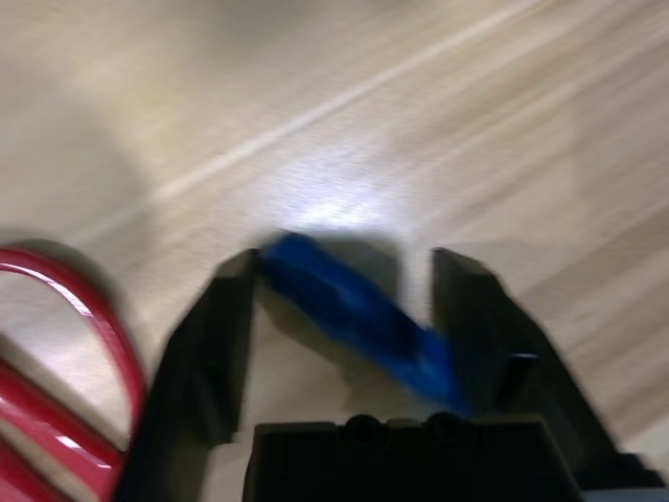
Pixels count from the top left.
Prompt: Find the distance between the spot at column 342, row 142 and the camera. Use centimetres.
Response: 14.4

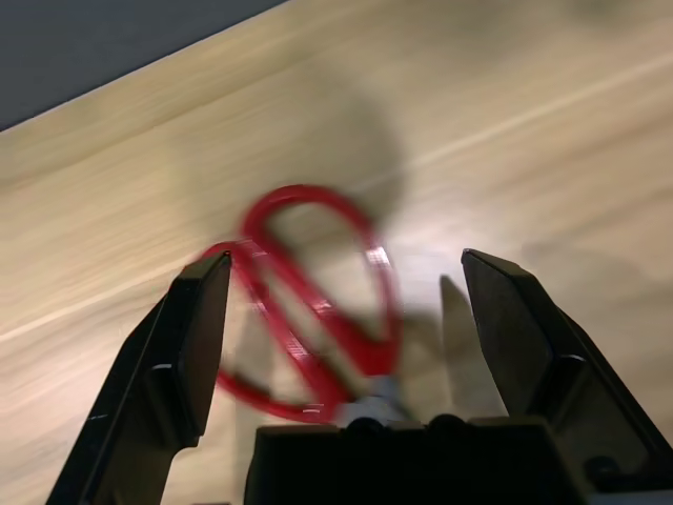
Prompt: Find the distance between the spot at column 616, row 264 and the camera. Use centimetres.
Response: 14.5

